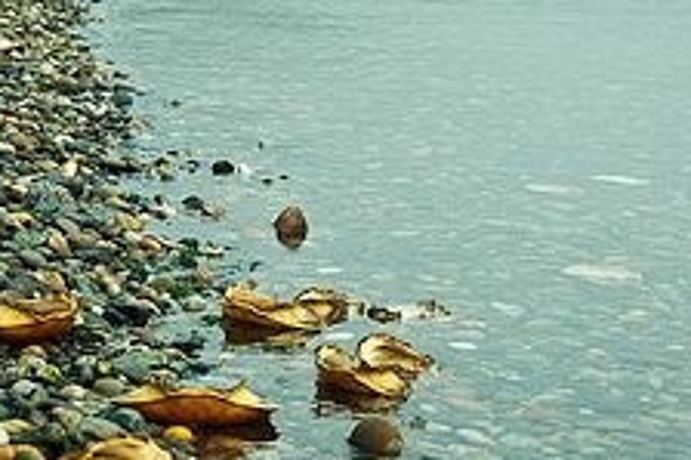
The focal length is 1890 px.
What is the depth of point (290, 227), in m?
7.93
